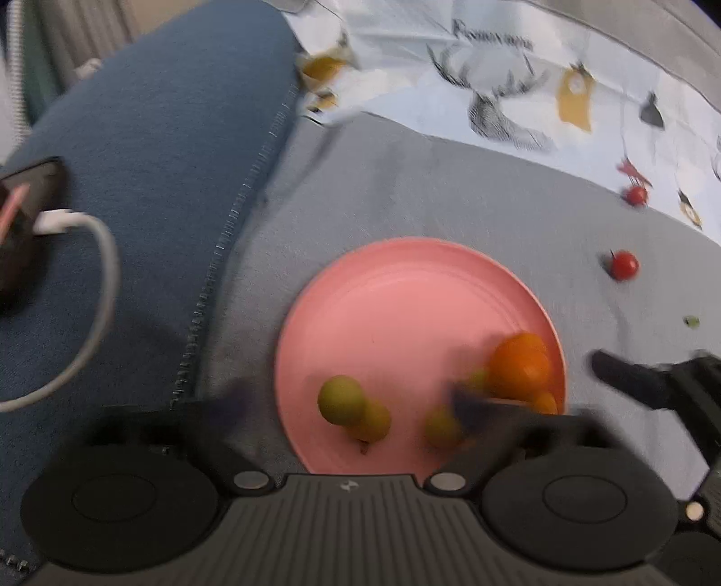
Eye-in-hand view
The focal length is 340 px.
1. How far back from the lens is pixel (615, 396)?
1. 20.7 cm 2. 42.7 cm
1
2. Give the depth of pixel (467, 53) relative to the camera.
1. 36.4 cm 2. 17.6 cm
1
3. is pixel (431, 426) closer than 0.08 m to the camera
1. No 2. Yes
1
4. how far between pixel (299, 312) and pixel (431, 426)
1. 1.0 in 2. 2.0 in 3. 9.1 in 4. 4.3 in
4
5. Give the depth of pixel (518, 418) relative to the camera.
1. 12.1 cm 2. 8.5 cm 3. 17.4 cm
2
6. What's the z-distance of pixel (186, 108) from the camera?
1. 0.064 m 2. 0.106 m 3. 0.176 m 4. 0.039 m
3
